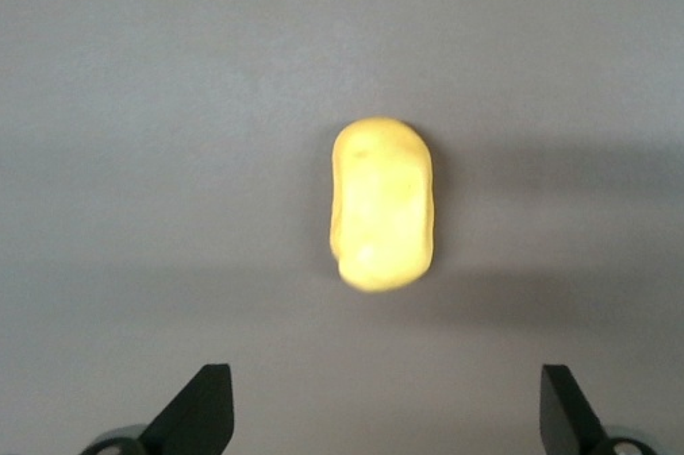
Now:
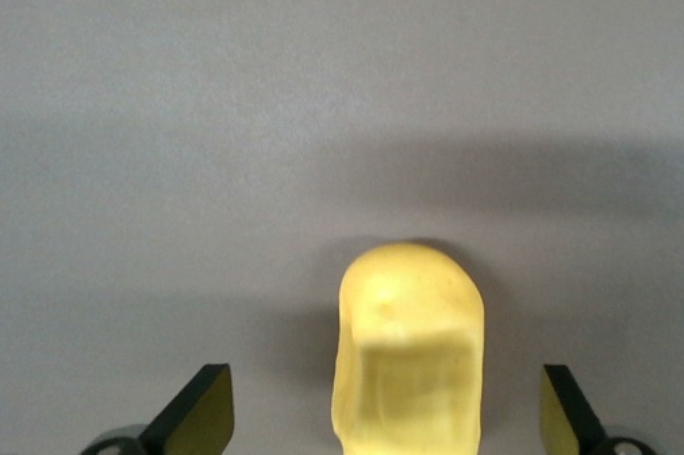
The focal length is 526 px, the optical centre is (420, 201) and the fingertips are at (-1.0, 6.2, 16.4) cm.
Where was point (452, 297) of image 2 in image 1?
[406, 145]
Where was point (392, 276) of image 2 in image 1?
[366, 132]
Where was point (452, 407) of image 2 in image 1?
[407, 223]
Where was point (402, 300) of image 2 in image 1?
[372, 147]
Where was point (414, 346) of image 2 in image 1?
[379, 175]
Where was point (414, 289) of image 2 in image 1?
[380, 140]
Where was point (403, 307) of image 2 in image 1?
[372, 151]
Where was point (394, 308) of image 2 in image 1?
[366, 153]
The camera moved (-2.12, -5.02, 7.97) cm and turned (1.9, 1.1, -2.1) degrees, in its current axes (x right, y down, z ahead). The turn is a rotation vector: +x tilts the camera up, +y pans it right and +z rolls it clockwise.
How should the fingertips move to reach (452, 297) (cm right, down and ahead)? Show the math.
In image 1: (406, 145)
Lens distortion: small
Corrected for the turn = (406, 145) rotated by (-1.9, -1.1, 2.1) degrees = (398, 162)
Parallax in y = 162 - 297 = -135 px
Pixels from centre = 162 - 201 = -39 px
Depth = (focal length * move down - pixels from centre * move ahead) / parallax = (526 * (-5.02) - (-39) * 7.97) / (-135) = (-2640.52 - (-310.83)) / (-135) = -2329.69 / (-135) = 17.3 cm
Right of the camera = (x - centre x) * depth / focal length = (452 - 420) * 17.3 / 526 = 1.1 cm
Down from the camera = (y - centre y) * depth / focal length = (297 - 201) * 17.3 / 526 = 3.2 cm
From the fingertips = (right, down, depth) - fingertips = (1.1, 3.2, 17.3) - (-1.0, 6.2, 16.4) = (2.1, -3.0, 0.9) cm
Between the fingers? no
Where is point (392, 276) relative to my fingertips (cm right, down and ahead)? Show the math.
In image 1: (366, 132)
Lens distortion: small
Corrected for the turn = (366, 132) rotated by (-1.9, -1.1, 2.1) degrees = (358, 147)
Parallax in y = 147 - 276 = -129 px
Pixels from centre = 147 - 201 = -54 px
Depth = (focal length * move down - pixels from centre * move ahead) / parallax = (526 * (-5.02) - (-54) * 7.97) / (-129) = (-2640.52 - (-430.38)) / (-129) = -2210.14 / (-129) = 17.1 cm
Right of the camera = (x - centre x) * depth / focal length = (392 - 420) * 17.1 / 526 = -0.9 cm
Down from the camera = (y - centre y) * depth / focal length = (276 - 201) * 17.1 / 526 = 2.4 cm
From the fingertips = (right, down, depth) - fingertips = (-0.9, 2.4, 17.1) - (-1.0, 6.2, 16.4) = (0.1, -3.8, 0.7) cm
Between the fingers? no
